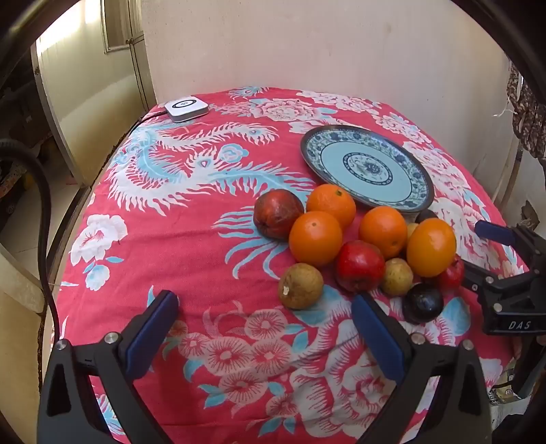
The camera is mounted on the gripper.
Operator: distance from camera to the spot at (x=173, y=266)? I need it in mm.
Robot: 126 millimetres
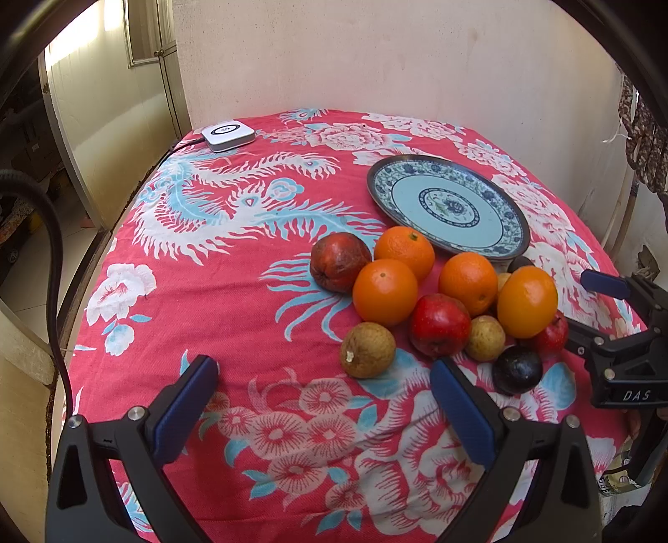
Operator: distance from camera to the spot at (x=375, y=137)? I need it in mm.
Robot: 297 millimetres
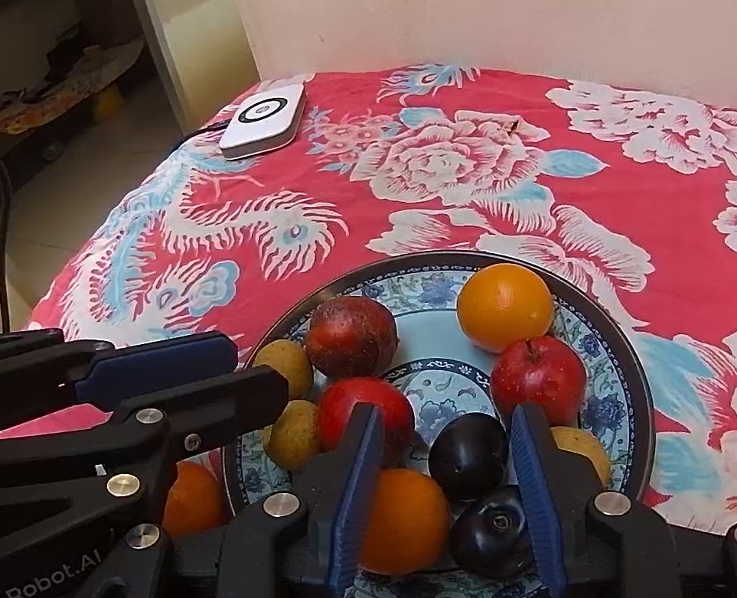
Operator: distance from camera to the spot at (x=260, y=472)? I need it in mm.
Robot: 158 millimetres
